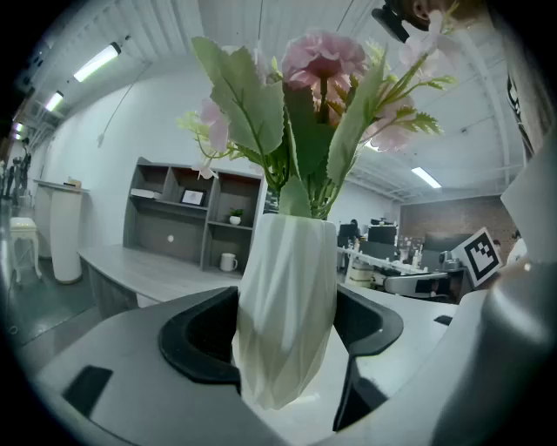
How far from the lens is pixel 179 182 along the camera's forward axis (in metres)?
0.731

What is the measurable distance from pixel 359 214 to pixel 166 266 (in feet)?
13.830

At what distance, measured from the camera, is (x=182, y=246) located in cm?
73.7

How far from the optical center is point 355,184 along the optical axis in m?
3.522

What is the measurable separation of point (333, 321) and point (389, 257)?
7.597 ft

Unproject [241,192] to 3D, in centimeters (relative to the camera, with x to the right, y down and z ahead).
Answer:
(-25.5, -19.1, 80.8)

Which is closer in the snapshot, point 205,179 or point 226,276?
point 226,276

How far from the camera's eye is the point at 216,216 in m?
0.773

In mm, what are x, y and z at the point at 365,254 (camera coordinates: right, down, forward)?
(1583, 607, 2215)

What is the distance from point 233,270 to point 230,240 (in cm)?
18.4

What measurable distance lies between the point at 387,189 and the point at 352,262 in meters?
2.941

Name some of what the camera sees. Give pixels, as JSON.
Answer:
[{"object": "pink flowers", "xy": [327, 62]}, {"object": "white faceted vase", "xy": [286, 260]}]

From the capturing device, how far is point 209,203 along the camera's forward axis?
2.116ft

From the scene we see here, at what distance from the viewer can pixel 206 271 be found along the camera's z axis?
0.653 meters

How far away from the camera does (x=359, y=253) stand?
2.324 m

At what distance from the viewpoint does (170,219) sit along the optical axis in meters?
0.722

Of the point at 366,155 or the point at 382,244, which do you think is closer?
the point at 382,244

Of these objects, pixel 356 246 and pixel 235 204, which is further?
pixel 356 246
